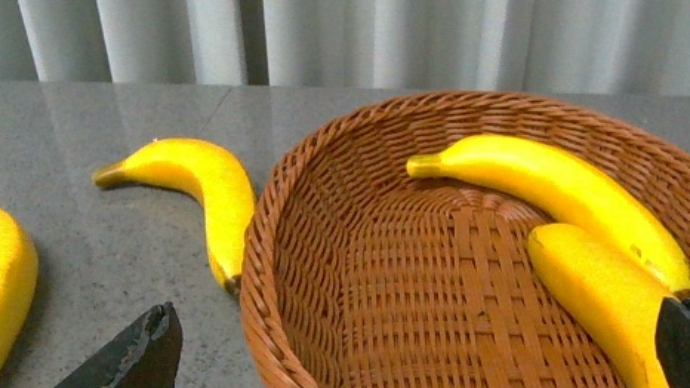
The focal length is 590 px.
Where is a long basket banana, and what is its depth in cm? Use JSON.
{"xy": [538, 172], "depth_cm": 38.1}
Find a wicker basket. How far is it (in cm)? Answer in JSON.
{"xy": [409, 342], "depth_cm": 29.7}
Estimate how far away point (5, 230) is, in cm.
33.8
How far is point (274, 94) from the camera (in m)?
0.62
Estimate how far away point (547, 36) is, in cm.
64.2
